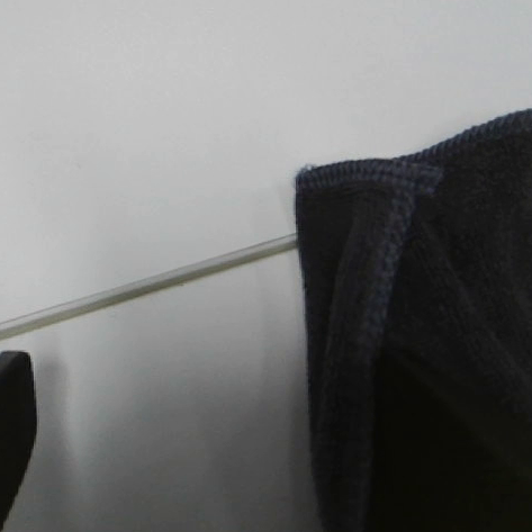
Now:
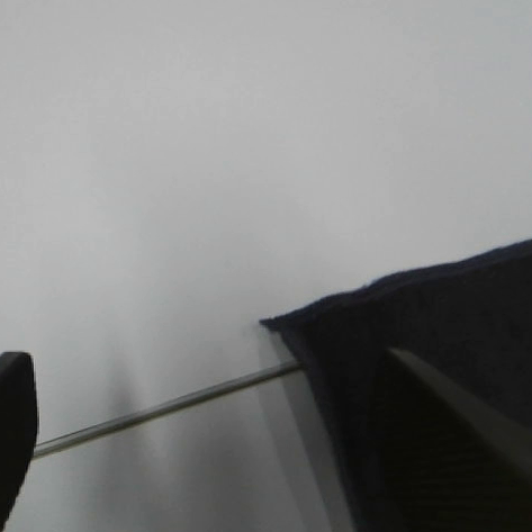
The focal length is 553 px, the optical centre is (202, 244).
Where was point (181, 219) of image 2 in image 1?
[34, 116]
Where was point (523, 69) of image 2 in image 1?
out of view
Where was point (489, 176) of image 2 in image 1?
[411, 67]
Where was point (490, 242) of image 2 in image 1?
[406, 142]
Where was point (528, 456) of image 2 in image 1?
on the gripper
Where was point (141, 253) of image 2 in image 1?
out of view
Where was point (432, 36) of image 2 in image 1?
out of view
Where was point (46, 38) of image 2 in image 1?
out of view
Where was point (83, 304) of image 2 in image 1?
out of view
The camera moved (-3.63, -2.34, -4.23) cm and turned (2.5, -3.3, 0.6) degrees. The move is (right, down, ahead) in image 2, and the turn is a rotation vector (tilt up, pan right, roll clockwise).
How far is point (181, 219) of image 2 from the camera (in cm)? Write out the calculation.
Same point in image 1: (34, 116)
Lens distortion: small
Corrected for the turn = (34, 116) rotated by (-2.5, 3.3, -0.6) degrees = (68, 145)
Parallax in x = 68 − 181 = -113 px
Pixels from centre = 68 − 202 = -134 px
Depth = (focal length × move right − pixels from centre × move ahead) ÷ parallax = (553 × (-3.63) − (-134) × (-4.23)) ÷ (-113) = (-2007.39 − 566.82) ÷ (-113) = -2574.21 ÷ (-113) = 22.8 cm
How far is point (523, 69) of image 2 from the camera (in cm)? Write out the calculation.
Same point in image 1: out of view, so can't triangulate
Depth by eye ≈ 25.2 cm
